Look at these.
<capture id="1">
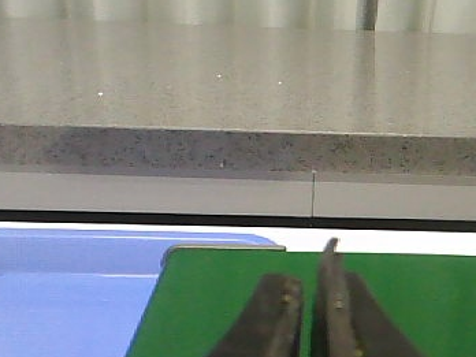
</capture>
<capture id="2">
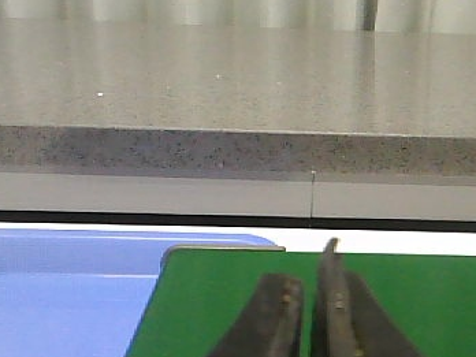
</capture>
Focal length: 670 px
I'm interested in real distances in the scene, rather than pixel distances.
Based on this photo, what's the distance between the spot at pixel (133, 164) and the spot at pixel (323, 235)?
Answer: roughly 18.6 cm
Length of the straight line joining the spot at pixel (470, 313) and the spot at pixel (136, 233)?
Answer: I'd say 28.3 cm.
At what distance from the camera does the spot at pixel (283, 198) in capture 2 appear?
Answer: Estimated at 63.1 cm.
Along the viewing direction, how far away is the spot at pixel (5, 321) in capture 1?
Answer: 49.5 cm from the camera.
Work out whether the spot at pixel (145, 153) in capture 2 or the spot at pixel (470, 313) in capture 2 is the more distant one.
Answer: The spot at pixel (145, 153) in capture 2 is farther.
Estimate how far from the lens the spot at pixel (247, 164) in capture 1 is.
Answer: Estimated at 61.9 cm.
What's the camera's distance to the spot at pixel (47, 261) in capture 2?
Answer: Roughly 55.6 cm.
